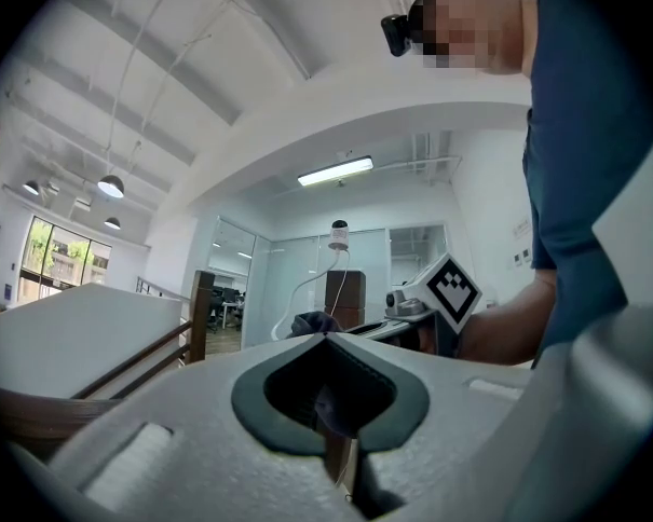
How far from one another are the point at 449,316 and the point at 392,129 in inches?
45.33

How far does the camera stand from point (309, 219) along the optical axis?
3222 mm

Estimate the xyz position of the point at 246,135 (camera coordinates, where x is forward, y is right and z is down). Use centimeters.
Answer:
(144.3, -90.4, -139.7)

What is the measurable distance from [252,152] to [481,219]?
2.495 metres

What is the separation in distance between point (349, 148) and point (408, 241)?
221.5 centimetres

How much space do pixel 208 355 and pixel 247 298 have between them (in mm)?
1293

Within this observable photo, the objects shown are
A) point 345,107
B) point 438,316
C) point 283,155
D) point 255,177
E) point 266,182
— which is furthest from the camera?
point 266,182

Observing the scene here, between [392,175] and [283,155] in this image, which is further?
[392,175]

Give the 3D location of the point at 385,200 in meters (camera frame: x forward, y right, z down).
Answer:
(2.641, 1.035, -1.066)

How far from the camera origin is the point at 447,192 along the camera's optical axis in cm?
218.6

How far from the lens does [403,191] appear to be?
2.535 metres

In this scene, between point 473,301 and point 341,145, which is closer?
point 473,301

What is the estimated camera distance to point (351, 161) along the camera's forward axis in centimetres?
197.2

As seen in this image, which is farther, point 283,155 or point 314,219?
point 314,219

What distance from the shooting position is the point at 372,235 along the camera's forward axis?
103.95 inches

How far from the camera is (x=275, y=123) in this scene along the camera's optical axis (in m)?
1.204

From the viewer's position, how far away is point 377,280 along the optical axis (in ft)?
8.081

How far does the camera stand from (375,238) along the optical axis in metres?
2.616

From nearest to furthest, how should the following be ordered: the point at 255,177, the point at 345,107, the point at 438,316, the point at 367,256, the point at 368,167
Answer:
the point at 438,316, the point at 345,107, the point at 255,177, the point at 368,167, the point at 367,256

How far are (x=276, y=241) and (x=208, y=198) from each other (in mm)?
1880

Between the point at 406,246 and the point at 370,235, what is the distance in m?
0.791

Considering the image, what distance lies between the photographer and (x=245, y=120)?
5.588 ft

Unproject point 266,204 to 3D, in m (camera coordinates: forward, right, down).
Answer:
(3.330, -1.321, -1.229)
